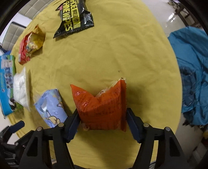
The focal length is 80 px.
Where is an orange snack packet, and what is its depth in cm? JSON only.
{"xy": [102, 105], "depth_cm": 8.6}
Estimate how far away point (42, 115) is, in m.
0.128
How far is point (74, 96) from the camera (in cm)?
9.8
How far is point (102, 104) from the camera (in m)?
0.086
